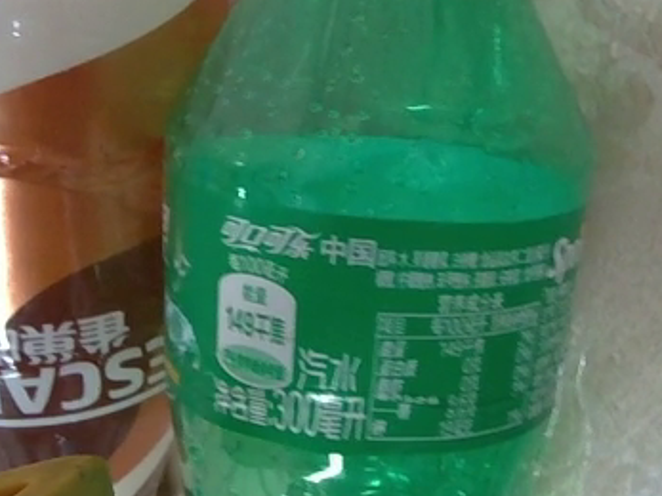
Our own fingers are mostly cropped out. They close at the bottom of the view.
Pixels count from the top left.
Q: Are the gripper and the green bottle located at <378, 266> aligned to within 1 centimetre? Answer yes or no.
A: no
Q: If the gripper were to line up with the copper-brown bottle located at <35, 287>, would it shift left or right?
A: left
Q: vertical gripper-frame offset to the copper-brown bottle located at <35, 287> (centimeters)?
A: up: 1.4 centimetres
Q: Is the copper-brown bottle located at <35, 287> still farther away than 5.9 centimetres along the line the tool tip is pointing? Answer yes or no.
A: no
